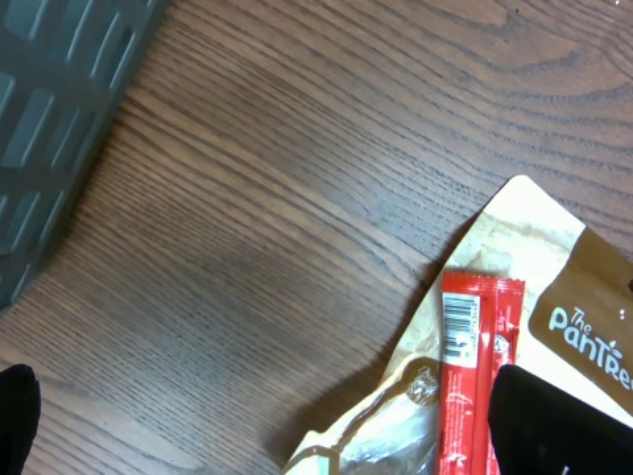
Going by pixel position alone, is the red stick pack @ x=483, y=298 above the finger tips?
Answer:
Yes.
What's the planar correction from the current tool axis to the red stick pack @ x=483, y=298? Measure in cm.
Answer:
Aligning the claw with the red stick pack @ x=483, y=298 in the end effector's frame takes 10.3cm right and 3.7cm down.
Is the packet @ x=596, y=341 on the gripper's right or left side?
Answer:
The side of the gripper that the packet @ x=596, y=341 is on is the right.
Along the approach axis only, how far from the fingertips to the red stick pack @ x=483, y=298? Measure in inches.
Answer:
Along the tool axis, the red stick pack @ x=483, y=298 sits beyond the tool tip by 3.6in.
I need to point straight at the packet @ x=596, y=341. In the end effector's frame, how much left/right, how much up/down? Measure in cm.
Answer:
To line the gripper up with the packet @ x=596, y=341 in its own frame, it should move 15.8cm right and 5.7cm down.
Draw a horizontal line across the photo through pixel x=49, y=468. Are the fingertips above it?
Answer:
Yes.
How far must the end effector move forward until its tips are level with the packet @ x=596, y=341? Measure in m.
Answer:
Along where the gripper points, the separation between its tips and the packet @ x=596, y=341 is 0.086m.
